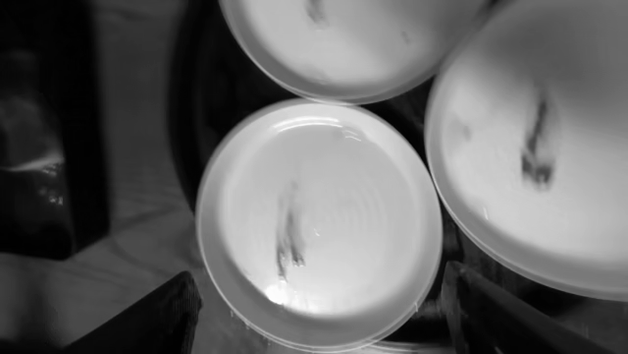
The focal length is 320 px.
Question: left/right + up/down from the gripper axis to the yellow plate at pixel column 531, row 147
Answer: right by 14.6 centimeters, up by 0.1 centimeters

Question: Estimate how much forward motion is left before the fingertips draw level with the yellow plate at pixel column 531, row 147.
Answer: 12.8 centimeters

